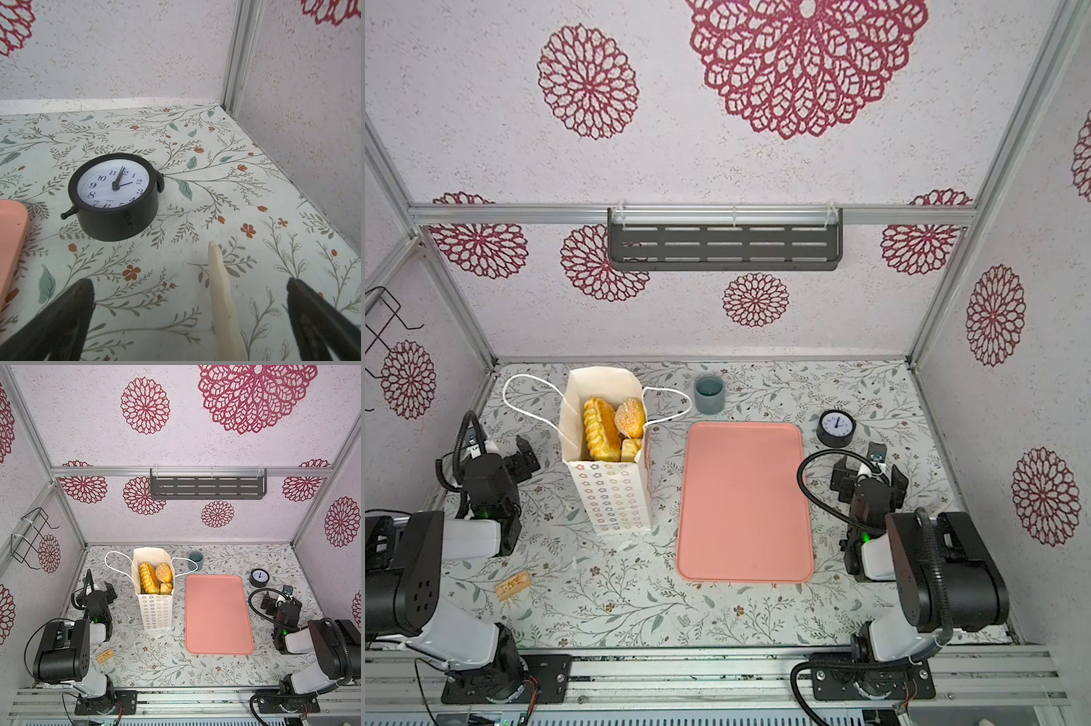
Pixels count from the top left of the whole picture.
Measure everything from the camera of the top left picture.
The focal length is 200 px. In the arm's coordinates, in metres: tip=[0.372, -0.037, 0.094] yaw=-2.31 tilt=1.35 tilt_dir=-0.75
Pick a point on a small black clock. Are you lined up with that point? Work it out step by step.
Small black clock: pixel (113, 193)
Spot straight below the gripper: (183, 344)
Offset right in the picture ~ -0.076 m
Offset up in the picture ~ 0.111 m
Picture right, in the arm's axes = (cos(yaw), sin(yaw)) = (cos(-2.31), sin(-2.31)) = (-0.674, -0.739)
Picture up, in the arm's axes = (-sin(yaw), cos(yaw)) = (0.739, -0.674)
Move = offset right * picture right + offset up * picture up = -0.076 * (-0.674, -0.739) + 0.111 * (0.739, -0.674) = (0.133, -0.019) m
New position = tip + move = (0.372, -0.037) + (0.133, -0.019) = (0.505, -0.056) m
Distance to move = sqrt(0.133**2 + (-0.019)**2) = 0.134 m
Lined up (within 0.02 m)? 0.134 >= 0.02, so no
